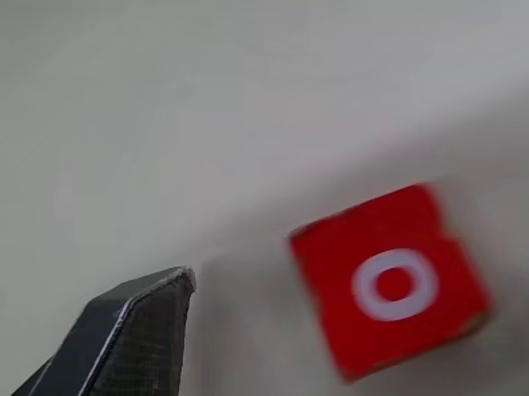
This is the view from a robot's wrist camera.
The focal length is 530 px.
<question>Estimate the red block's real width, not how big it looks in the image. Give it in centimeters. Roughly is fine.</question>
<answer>3 cm</answer>
